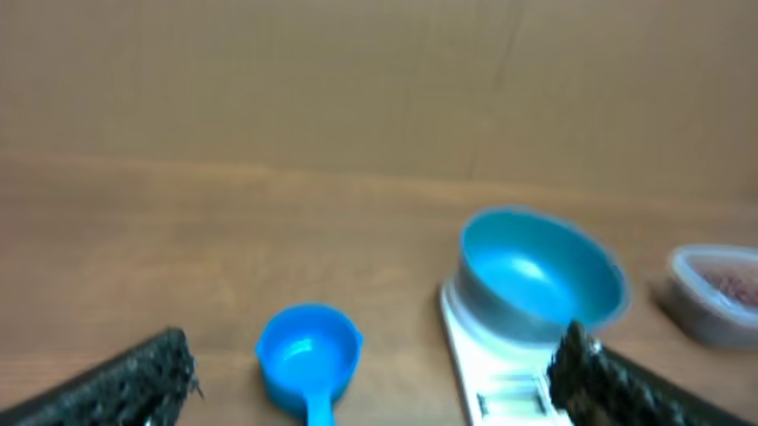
The gripper-frame move from the fingertips to the white scale at (501, 367) is 4.7 inches right, 9.0 inches down and 8.0 inches forward.
Looking down the gripper's axis, the fingertips are behind the bowl at (540, 278) by 12.2 inches.
The left-right offset of the blue plastic handled scoop at (312, 339) with respect to the end effector is 2.6 inches left.
The axial distance from the jaws to the blue plastic handled scoop at (312, 339) is 8.4 inches.
